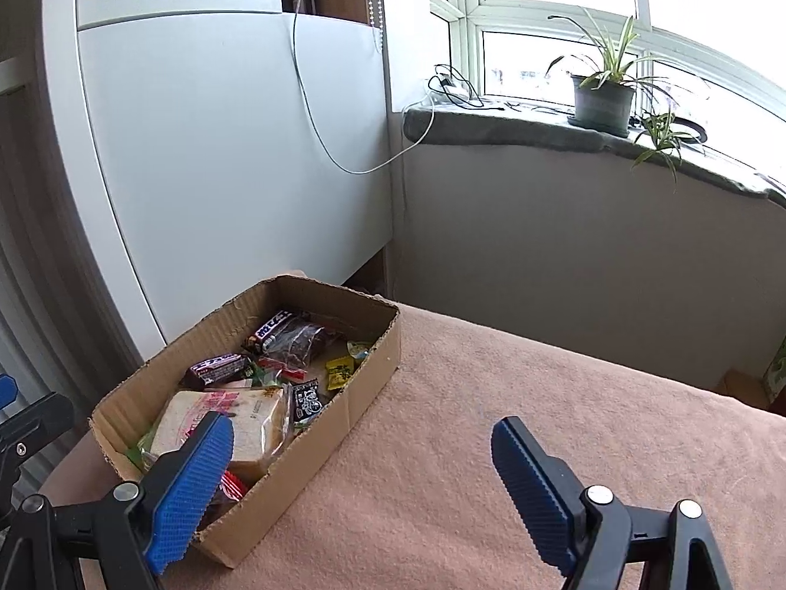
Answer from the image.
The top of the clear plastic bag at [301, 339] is 3.3 cm above the tabletop.
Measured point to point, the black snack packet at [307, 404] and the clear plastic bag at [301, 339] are 6.7 cm apart.
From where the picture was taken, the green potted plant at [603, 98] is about 48.8 cm away.
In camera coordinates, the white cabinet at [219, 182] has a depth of 40.3 cm.
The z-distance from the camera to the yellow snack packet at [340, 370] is 33.0 cm.
